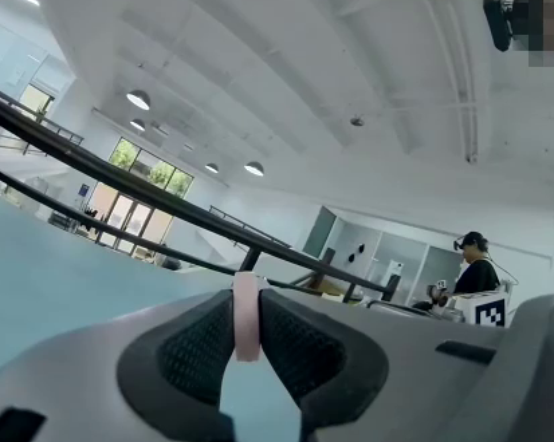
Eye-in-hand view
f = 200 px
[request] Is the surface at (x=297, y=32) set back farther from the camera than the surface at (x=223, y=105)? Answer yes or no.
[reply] No.
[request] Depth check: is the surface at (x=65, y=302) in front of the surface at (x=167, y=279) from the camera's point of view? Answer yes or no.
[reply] Yes.
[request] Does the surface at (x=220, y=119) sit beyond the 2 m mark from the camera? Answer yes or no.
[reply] Yes.
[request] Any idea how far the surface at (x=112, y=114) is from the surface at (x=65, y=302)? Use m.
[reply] 7.08 m.
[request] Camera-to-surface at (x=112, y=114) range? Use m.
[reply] 4.43 m.
